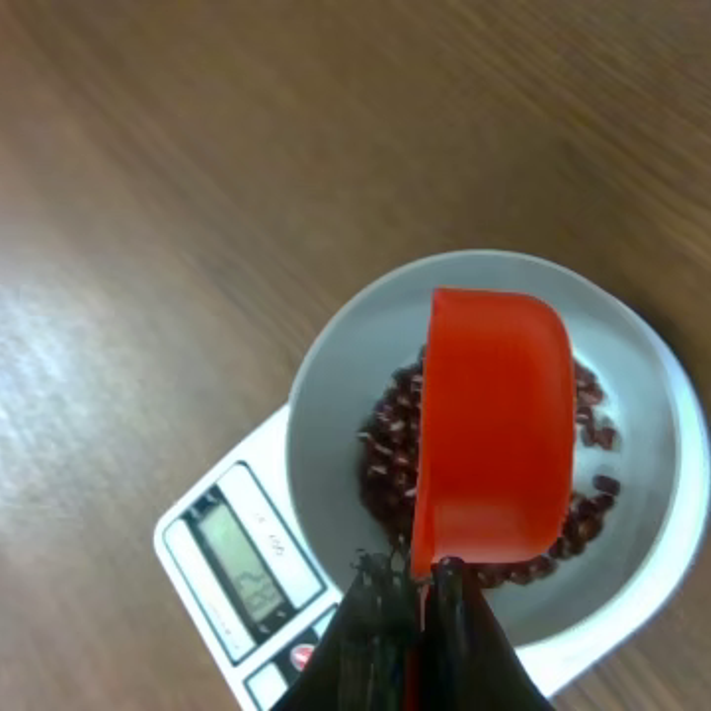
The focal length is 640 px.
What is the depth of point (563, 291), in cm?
20.4
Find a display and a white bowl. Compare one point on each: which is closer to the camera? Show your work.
Display: pixel (261, 599), depth ≈ 26.5 cm
White bowl: pixel (591, 603), depth ≈ 18.2 cm
Depths: 18.2 < 26.5
Closer: white bowl
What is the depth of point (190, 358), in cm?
32.2
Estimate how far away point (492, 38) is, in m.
0.32
